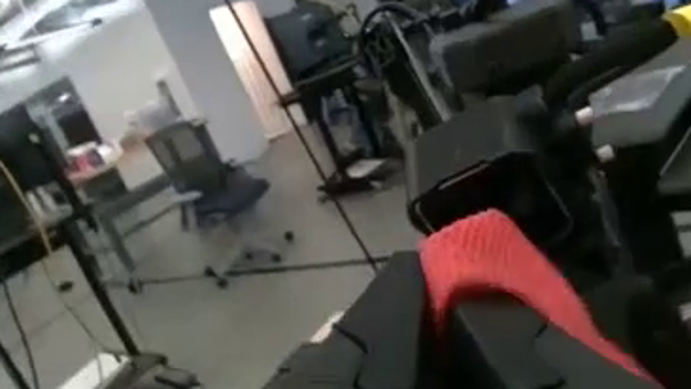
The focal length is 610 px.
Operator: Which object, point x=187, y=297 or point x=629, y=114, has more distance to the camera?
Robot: point x=187, y=297
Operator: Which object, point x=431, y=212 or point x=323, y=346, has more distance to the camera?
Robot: point x=431, y=212
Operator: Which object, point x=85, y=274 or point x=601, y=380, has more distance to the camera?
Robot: point x=85, y=274
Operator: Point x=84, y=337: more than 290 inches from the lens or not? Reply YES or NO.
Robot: NO
